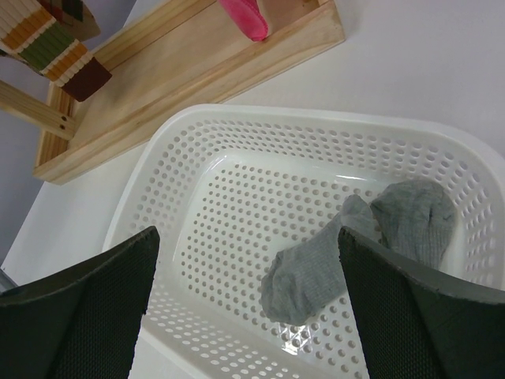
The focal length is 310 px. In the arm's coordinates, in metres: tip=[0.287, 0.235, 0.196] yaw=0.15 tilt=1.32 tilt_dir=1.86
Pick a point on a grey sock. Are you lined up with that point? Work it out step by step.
Grey sock: at (304, 279)
Where the gripper would land, going straight down: (332, 276)
Offset right in the picture ≈ -0.026 m
Offset up in the picture ≈ -0.002 m
Picture right, in the arm's axes = (cos(yaw), sin(yaw)) = (cos(0.15), sin(0.15)) = (0.989, 0.149)
Picture up, in the arm's axes = (-sin(yaw), cos(yaw)) = (-0.149, 0.989)
Move = offset right × picture right + offset up × picture up = -0.026 × (0.989, 0.149) + (-0.002) × (-0.149, 0.989) = (-0.025, -0.006) m
Goal = tip + move = (0.287, 0.235) + (-0.025, -0.006) = (0.262, 0.229) m
Distance to move = √((-0.025)² + (-0.006)²) = 0.026 m
Lined up (within 0.02 m)? 0.026 ≥ 0.02, so no
